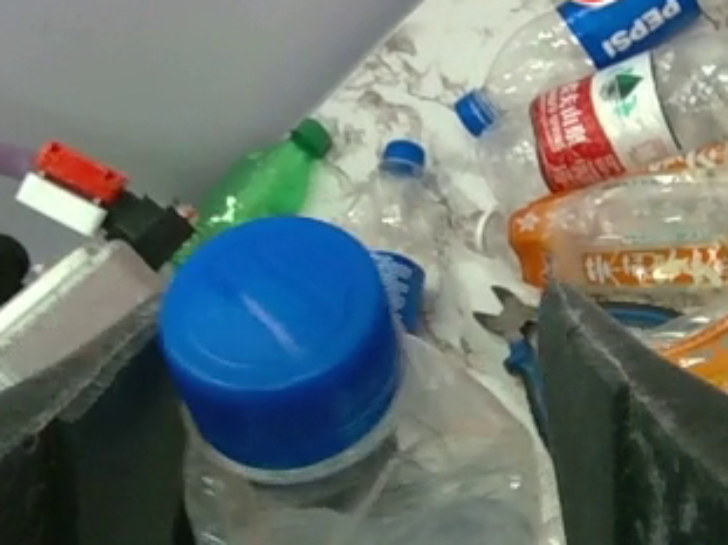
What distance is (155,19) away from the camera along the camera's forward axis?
0.718 meters

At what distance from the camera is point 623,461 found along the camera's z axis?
90 mm

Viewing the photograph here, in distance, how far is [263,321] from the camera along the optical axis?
11.5cm

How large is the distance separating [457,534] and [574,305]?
4.0 centimetres

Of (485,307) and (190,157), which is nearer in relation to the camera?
(485,307)

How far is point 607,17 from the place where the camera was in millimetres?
572

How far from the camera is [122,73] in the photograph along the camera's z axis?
2.407 feet

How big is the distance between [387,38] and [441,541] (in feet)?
2.211

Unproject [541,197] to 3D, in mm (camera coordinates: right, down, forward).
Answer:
(112, -47, 571)

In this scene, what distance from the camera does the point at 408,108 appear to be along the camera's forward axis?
0.717 metres

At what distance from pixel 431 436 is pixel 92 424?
0.167ft

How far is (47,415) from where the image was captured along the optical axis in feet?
0.317

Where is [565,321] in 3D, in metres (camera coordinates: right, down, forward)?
(0.027, 0.007, 0.124)

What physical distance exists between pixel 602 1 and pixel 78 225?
464 mm

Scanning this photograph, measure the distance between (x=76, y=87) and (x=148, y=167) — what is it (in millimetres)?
99

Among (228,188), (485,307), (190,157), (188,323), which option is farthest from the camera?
(190,157)

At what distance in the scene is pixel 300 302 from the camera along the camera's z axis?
116mm

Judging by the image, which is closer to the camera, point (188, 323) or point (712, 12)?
point (188, 323)

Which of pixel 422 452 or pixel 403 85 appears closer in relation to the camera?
pixel 422 452

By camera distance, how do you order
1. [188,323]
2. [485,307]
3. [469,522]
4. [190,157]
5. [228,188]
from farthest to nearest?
[190,157], [228,188], [485,307], [469,522], [188,323]

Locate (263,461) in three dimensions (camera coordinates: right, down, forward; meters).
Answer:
(-0.013, 0.024, 0.122)

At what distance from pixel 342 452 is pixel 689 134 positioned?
0.455 meters

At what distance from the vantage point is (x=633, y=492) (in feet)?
0.287
